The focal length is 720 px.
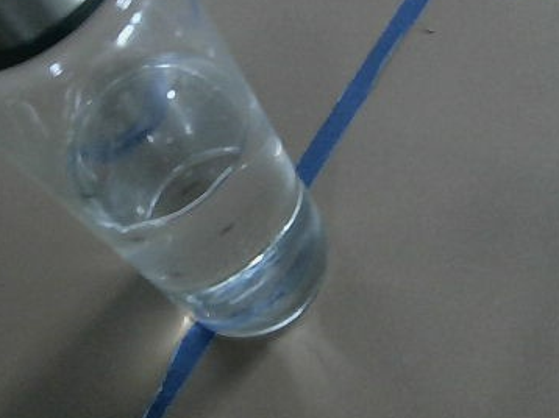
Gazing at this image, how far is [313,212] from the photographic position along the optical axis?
0.25m

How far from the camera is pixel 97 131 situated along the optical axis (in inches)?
6.18

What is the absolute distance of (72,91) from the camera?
0.481ft

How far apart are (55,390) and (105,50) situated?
0.17m

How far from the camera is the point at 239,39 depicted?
31.6cm

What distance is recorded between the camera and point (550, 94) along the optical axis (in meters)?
0.26

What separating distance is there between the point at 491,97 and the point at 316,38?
7.7 centimetres

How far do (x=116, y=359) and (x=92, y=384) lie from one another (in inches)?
0.48

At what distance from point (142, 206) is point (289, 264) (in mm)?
67

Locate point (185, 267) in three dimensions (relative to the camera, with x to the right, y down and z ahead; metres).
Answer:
(-0.027, 0.017, 0.205)

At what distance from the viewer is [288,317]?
0.25 metres

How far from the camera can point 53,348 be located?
27.6cm

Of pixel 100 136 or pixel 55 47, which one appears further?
pixel 100 136

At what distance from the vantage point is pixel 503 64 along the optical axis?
273mm

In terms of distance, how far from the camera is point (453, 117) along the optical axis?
26.9 centimetres

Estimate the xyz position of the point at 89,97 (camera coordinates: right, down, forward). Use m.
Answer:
(-0.040, -0.024, 0.150)

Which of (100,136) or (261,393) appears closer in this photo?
(100,136)

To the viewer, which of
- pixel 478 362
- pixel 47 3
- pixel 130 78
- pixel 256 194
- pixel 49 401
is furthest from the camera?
pixel 49 401

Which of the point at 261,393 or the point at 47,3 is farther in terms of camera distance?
the point at 261,393

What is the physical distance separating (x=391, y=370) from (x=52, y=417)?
0.12 metres

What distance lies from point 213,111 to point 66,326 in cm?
14.1

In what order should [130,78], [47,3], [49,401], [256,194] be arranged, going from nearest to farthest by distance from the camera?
1. [47,3]
2. [130,78]
3. [256,194]
4. [49,401]

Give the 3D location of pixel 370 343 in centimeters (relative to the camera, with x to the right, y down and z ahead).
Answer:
(2.9, 4.4, 24.3)
